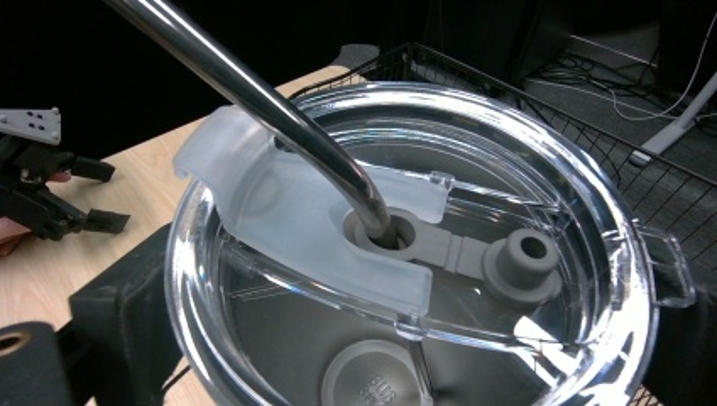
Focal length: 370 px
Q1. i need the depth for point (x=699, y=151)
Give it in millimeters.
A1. 1467

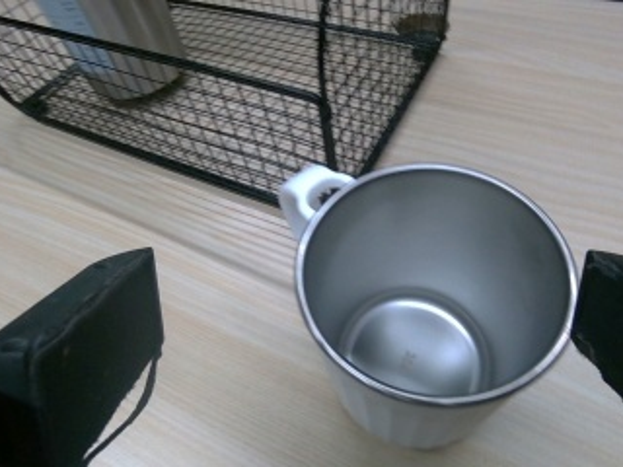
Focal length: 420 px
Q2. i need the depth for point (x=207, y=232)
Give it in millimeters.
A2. 280

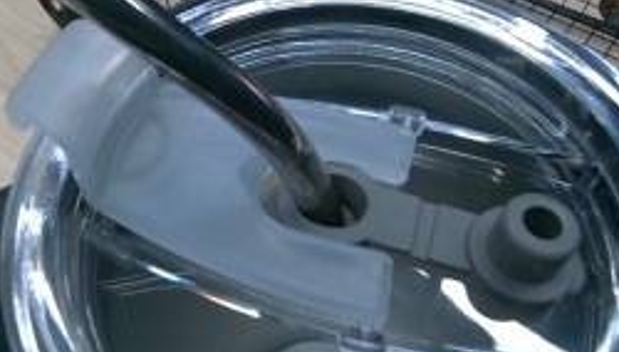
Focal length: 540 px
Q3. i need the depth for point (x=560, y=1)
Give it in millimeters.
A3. 352

